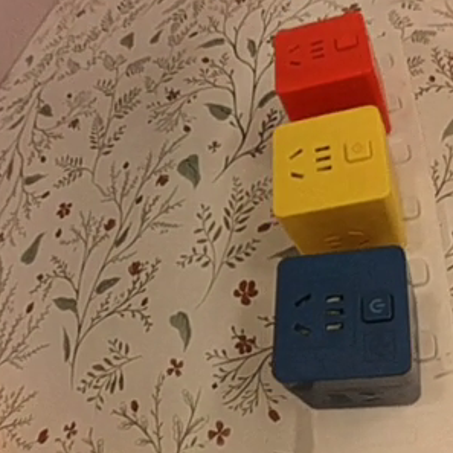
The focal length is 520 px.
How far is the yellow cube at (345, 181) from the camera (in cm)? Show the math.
True size ≈ 6.0 cm
Endpoints: (273, 193), (393, 174)
Apparent size = sqrt((393 - 273)^2 + (193 - 174)^2) = 121 px
Distance from the camera = focal length * true size / apparent size = 520 * 6.0 / 121 = 25.8 cm
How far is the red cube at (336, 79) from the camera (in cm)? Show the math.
True size ≈ 5.9 cm
Endpoints: (277, 95), (377, 69)
Apparent size = sqrt((377 - 277)^2 + (95 - 69)^2) = 103 px
Distance from the camera = focal length * true size / apparent size = 520 * 5.9 / 103 = 29.8 cm
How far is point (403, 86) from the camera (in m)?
0.342
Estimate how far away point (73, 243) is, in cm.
41.5
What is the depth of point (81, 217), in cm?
42.5
